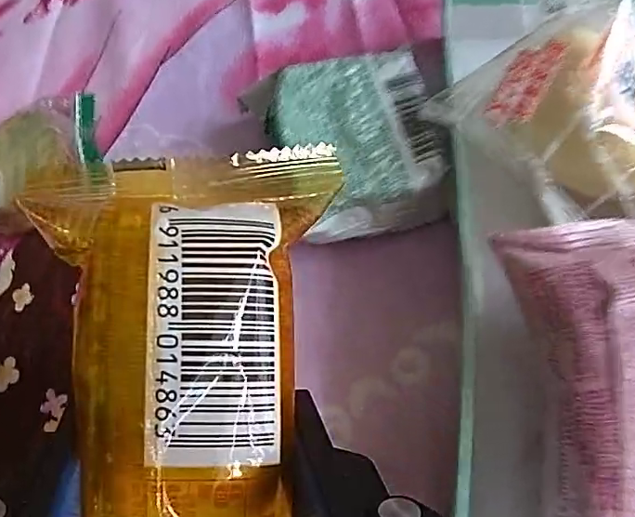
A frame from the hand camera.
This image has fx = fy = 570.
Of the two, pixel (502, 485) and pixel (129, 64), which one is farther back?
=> I think pixel (129, 64).
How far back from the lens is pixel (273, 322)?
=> 10.5 centimetres.
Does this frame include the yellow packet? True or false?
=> true
